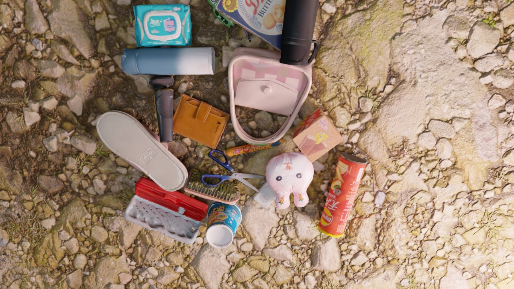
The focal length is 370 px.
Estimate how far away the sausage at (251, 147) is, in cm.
94.9
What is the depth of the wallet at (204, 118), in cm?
93.0
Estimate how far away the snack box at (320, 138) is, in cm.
89.6
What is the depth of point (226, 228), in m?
0.92
